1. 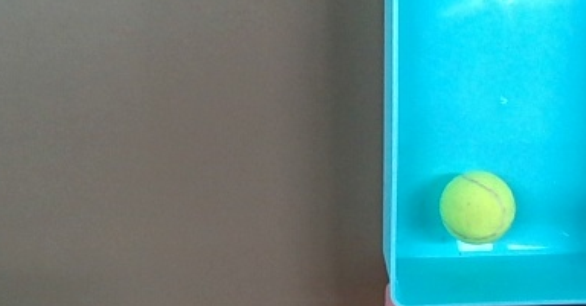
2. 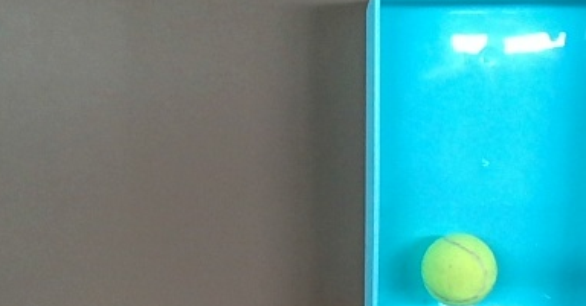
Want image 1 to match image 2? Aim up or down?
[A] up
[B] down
A
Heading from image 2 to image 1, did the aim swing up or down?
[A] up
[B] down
B
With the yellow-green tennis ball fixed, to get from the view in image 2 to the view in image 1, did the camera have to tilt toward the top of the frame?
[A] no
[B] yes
A
